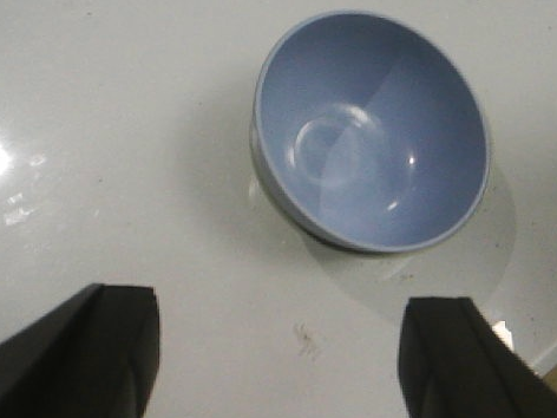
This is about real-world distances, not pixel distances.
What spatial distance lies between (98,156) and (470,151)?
22.3 cm

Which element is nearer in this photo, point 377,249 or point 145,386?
point 145,386

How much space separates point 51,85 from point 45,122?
25mm

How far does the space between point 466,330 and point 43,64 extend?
0.353 meters

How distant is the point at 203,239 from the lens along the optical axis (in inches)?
13.86

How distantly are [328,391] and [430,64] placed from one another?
0.196 metres

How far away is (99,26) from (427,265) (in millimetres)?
264

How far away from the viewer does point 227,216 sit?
35.7 centimetres

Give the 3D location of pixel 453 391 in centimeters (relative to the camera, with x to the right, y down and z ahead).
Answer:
(2.6, 2.7, 8.6)

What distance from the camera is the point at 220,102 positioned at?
377 millimetres

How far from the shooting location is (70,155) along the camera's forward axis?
362mm

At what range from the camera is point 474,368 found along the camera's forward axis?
0.090 m

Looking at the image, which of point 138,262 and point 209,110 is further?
point 209,110

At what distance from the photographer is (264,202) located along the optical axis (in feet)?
1.184

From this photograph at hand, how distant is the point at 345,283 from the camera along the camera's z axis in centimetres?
34.9

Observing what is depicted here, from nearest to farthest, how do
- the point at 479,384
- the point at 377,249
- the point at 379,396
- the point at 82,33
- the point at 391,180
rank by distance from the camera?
the point at 479,384 → the point at 377,249 → the point at 379,396 → the point at 391,180 → the point at 82,33

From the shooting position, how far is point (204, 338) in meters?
0.336

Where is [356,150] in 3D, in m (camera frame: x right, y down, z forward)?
(0.049, -0.037, 0.360)

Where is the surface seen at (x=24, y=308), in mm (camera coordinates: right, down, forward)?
(-145, 57, 336)

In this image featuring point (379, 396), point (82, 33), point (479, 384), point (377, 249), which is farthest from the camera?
point (82, 33)

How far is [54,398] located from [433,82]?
0.297m

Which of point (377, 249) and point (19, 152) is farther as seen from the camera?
point (19, 152)

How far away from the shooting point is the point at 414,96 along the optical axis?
1.135ft
